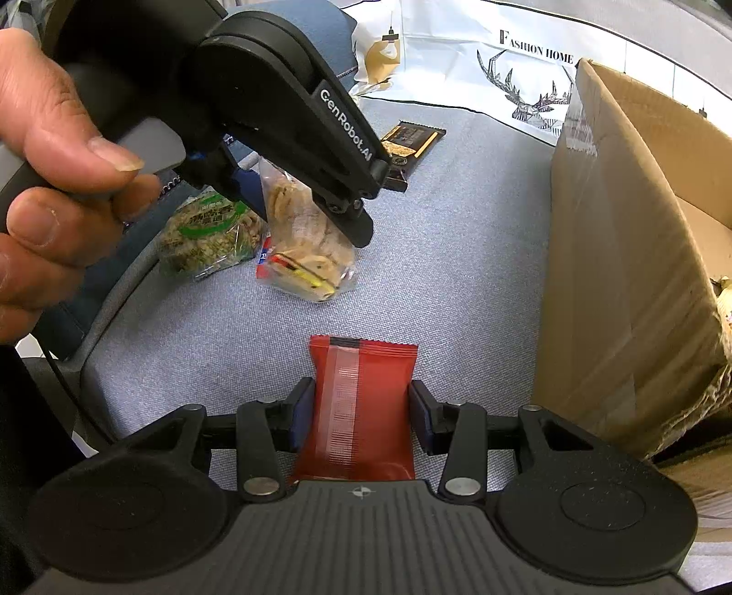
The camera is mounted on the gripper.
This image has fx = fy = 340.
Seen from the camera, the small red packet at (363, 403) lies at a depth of 12.9cm.
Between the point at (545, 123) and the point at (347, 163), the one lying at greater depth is the point at (545, 123).
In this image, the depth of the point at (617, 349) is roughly 8.1cm.
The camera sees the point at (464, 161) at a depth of 29.5cm.
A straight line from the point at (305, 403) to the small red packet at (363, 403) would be 2.6cm long.
